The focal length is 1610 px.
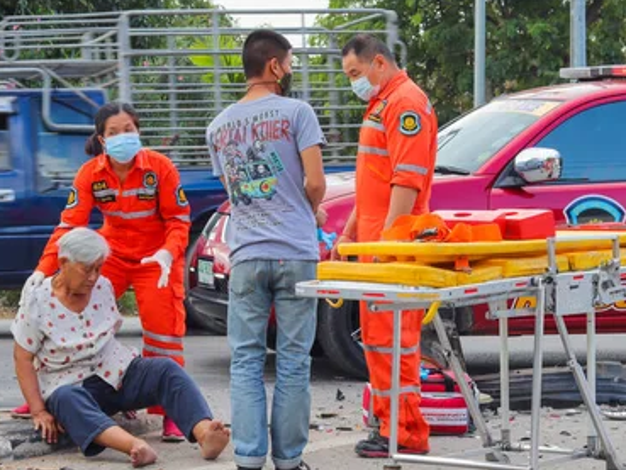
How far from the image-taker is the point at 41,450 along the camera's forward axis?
24.6 feet

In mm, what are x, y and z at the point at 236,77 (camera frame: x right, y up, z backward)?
(-654, 1352, -13816)

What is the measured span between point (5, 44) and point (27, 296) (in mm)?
8571

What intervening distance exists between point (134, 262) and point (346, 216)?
1969mm

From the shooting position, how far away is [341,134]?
13.9 meters

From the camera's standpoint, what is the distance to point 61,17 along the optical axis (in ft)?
45.5

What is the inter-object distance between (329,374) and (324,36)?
14.9 ft

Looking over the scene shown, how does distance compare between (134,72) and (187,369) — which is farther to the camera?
(134,72)

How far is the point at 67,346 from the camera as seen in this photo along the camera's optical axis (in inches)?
289

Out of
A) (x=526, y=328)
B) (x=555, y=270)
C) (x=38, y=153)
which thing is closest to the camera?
(x=555, y=270)

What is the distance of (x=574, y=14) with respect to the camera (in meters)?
21.7

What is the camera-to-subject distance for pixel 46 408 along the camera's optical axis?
7436mm

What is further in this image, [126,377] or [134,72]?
[134,72]

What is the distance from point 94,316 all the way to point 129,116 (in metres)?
1.07

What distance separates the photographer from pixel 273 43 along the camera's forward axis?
683 centimetres

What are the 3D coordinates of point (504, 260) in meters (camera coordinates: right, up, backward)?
(0.69, -0.09, -5.80)

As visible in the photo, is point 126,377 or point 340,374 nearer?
point 126,377

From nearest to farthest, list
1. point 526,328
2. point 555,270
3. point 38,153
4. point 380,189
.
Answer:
point 555,270
point 380,189
point 526,328
point 38,153

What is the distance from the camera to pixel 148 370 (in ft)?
24.6

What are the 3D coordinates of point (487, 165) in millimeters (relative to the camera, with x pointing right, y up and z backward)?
(1050, 418, -9633)

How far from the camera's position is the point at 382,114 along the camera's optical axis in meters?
7.22

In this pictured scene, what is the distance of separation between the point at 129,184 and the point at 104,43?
5.96 metres

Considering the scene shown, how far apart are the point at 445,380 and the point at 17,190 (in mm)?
5538
